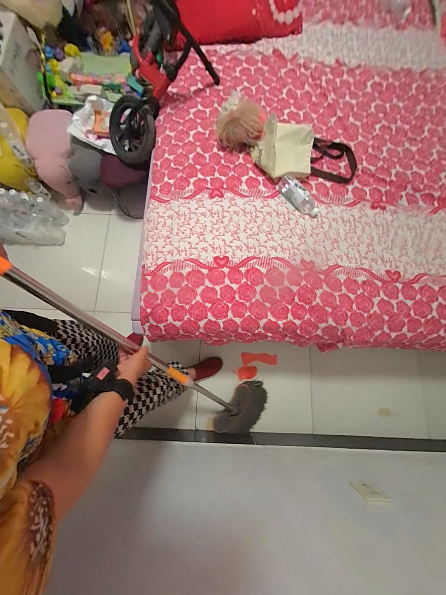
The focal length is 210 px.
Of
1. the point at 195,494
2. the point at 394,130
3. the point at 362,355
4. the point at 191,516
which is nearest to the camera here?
the point at 191,516

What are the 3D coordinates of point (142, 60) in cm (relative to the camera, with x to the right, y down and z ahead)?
(-39.0, -114.9, 100.7)

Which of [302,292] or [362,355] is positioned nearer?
[302,292]

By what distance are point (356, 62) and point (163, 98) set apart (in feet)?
3.085

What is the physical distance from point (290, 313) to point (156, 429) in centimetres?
87.6

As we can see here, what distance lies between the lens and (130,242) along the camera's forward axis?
1418mm

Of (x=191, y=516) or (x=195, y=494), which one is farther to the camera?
(x=195, y=494)

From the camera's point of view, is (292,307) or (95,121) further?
(95,121)

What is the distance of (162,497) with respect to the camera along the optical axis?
64.8cm

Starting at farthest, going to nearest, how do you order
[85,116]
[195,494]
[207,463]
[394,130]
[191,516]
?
[85,116]
[394,130]
[207,463]
[195,494]
[191,516]

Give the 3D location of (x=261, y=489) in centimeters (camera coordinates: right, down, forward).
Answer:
(12.6, 62.3, 67.3)

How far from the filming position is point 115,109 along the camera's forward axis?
1017 mm

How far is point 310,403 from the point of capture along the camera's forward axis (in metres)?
1.123

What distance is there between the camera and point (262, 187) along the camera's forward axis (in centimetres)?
82.3

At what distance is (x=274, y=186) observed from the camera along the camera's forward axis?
822mm

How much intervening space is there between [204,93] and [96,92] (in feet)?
2.108

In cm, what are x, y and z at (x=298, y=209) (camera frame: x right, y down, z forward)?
(29.1, -33.9, 79.9)

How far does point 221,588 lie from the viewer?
0.401 m

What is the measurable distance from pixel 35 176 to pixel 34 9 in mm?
794

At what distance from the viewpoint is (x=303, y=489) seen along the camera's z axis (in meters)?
0.676

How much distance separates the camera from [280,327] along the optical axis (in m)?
0.722

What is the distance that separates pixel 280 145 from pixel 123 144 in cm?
77.6

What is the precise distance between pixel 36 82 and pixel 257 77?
1.197 metres
